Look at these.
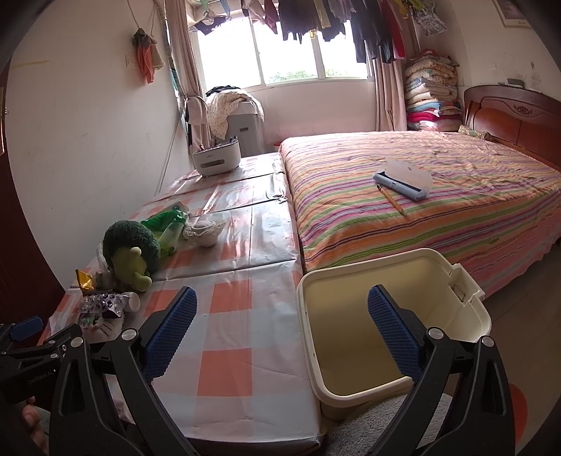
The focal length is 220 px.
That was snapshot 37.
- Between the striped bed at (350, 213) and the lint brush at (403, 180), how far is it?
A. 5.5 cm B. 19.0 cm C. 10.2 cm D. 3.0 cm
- B
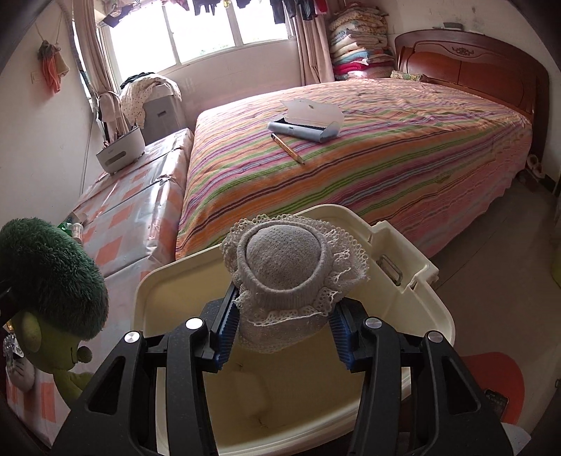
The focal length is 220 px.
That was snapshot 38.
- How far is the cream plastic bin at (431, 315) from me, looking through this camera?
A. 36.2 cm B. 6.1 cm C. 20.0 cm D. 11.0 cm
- D
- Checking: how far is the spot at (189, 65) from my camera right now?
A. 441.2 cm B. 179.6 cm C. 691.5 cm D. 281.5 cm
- B
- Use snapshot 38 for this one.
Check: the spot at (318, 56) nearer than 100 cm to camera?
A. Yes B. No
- B
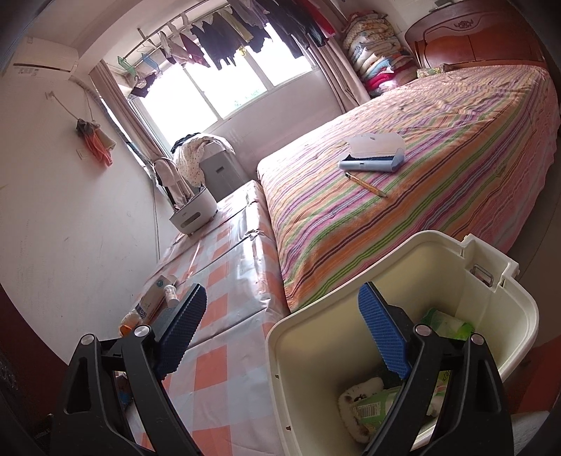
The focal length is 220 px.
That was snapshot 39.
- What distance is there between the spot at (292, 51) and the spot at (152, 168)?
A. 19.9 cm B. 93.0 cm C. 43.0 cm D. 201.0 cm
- D
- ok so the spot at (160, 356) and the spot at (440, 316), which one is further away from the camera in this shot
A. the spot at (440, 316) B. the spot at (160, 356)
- A
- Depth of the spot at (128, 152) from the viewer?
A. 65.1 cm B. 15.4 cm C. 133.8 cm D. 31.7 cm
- C
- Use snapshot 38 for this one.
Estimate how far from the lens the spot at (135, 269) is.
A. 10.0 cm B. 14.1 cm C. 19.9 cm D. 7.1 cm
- C
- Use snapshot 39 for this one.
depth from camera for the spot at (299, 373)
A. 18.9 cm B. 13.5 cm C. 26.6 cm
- A
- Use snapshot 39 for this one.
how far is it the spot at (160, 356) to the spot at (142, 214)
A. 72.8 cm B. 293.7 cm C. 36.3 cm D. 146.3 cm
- D
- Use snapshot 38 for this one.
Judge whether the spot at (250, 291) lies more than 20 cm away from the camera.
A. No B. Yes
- A
